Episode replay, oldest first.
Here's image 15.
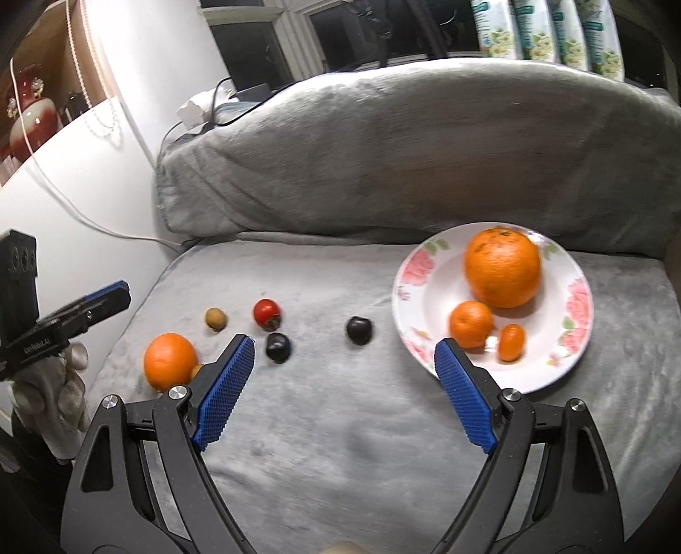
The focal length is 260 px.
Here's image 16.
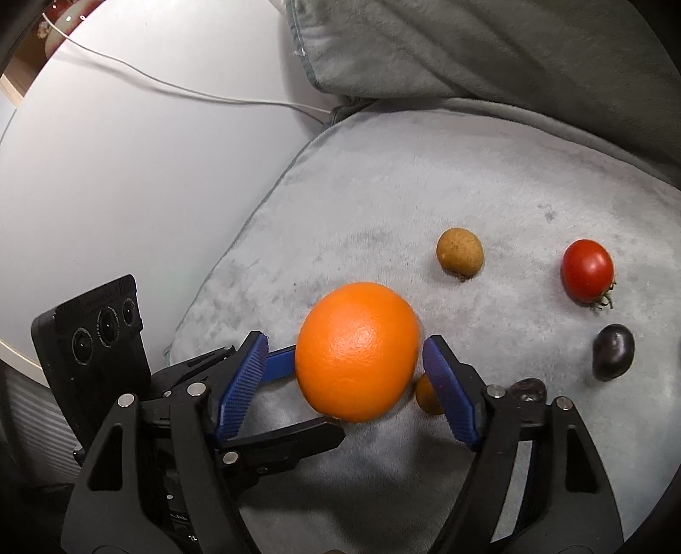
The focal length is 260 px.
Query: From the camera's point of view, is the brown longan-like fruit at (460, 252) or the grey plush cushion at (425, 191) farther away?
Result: The grey plush cushion
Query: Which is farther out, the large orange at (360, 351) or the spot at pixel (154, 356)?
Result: The spot at pixel (154, 356)
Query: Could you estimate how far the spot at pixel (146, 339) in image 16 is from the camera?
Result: Roughly 28.3cm
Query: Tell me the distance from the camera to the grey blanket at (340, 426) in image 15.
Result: Roughly 17.7cm
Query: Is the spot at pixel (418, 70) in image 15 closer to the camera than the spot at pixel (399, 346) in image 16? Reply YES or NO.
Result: NO
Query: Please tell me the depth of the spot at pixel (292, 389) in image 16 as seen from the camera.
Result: Roughly 17.2cm
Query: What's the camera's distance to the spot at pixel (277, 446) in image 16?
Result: Roughly 8.8cm
